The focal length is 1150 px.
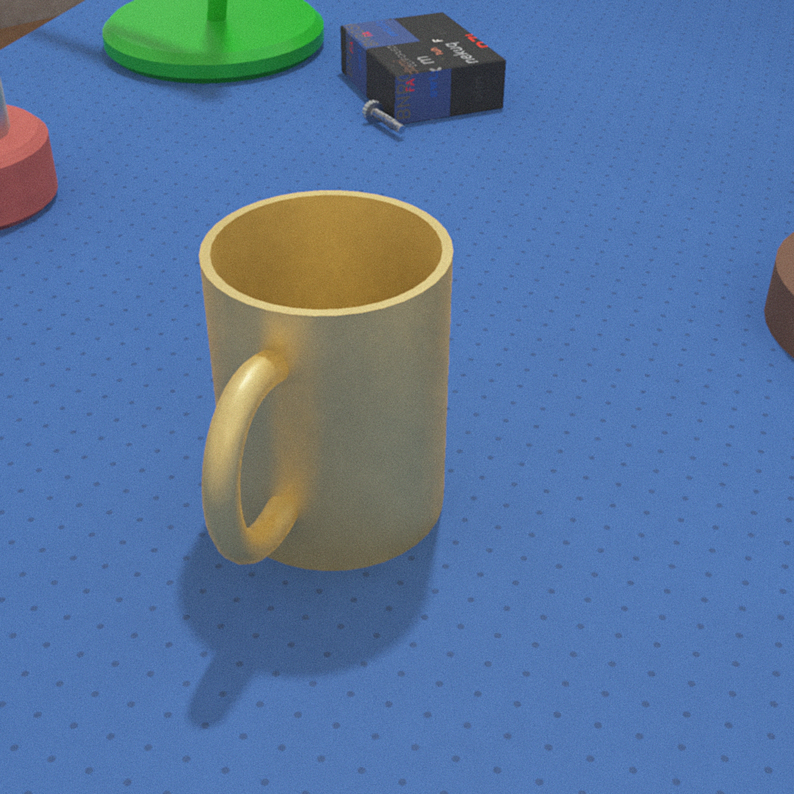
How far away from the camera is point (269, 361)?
305 mm

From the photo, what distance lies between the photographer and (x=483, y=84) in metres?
0.63

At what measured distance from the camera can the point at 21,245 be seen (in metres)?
0.52

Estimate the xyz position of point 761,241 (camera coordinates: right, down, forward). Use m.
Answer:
(0.166, -0.071, 0.525)

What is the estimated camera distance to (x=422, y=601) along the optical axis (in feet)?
1.14

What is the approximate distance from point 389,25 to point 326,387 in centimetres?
41.8

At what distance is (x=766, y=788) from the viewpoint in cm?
29.5

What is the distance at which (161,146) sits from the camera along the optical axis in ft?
1.98

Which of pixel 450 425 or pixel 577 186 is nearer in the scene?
pixel 450 425

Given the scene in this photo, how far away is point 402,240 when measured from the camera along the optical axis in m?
0.36

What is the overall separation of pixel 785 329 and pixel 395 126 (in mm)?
248

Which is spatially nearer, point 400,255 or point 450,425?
point 400,255

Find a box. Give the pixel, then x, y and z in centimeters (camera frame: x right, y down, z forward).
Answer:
(422, 67), at (1.4, -17.7, 61.8)

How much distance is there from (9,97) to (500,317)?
13.77 inches

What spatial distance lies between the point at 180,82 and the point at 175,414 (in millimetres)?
322

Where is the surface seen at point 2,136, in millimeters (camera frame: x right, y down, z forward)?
(-181, -119, 528)

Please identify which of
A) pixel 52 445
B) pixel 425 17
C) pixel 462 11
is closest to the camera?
pixel 52 445

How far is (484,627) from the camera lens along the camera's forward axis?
338 mm

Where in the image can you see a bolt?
[377, 115]
